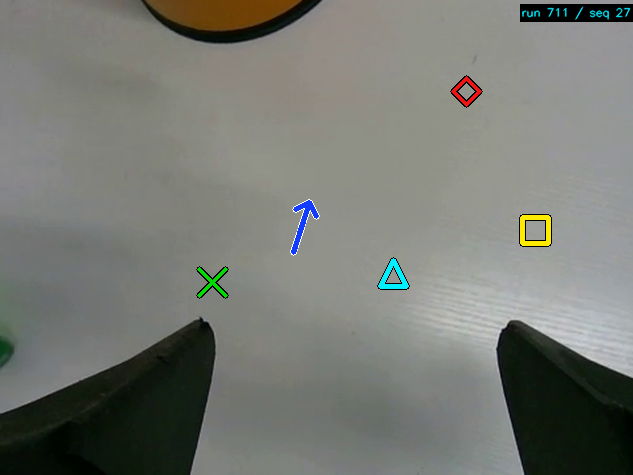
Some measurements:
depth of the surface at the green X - 44 cm
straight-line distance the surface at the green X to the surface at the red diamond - 26 cm
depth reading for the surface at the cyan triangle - 40 cm
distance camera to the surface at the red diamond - 42 cm
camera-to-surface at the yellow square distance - 38 cm
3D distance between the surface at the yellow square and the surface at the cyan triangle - 11 cm
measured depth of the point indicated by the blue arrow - 43 cm
